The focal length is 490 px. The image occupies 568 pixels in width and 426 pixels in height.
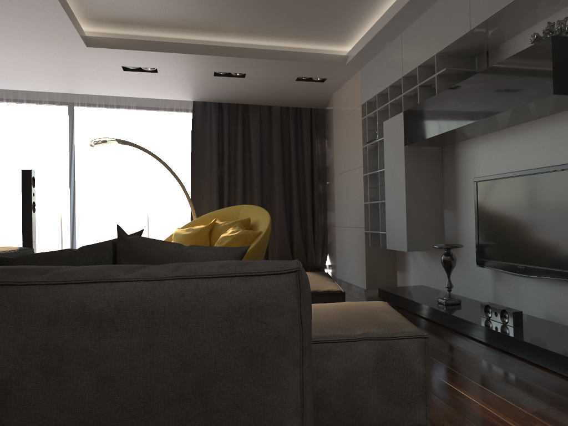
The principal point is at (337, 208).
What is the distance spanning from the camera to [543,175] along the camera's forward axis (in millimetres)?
3057

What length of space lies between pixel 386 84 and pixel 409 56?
55cm

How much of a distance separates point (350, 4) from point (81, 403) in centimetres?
382

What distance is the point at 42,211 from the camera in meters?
6.51

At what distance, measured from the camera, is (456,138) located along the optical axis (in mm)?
4076

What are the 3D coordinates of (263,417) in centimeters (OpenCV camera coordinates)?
(-22, 62, 143)

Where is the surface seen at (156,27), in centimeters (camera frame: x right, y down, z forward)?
(-173, -173, 468)

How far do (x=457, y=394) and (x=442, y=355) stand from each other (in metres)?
0.63

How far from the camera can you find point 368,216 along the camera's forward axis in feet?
18.2

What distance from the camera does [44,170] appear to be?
257 inches

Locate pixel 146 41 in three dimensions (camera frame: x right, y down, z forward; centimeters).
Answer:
(-187, -163, 479)

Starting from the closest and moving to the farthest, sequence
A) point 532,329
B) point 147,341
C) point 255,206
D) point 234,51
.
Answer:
point 147,341
point 532,329
point 234,51
point 255,206

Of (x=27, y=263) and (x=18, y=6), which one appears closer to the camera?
(x=27, y=263)

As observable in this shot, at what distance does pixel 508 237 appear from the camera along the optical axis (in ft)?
11.2

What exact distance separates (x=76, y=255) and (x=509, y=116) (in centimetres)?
261

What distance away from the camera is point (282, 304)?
1.47 metres

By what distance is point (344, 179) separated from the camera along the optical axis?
6231 millimetres

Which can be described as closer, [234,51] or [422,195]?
[422,195]

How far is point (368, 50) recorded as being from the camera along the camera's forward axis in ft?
16.2

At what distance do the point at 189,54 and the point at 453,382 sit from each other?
4.03 m

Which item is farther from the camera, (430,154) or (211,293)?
(430,154)

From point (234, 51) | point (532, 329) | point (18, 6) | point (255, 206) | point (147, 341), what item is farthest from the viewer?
point (255, 206)

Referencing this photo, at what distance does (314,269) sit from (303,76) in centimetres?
327
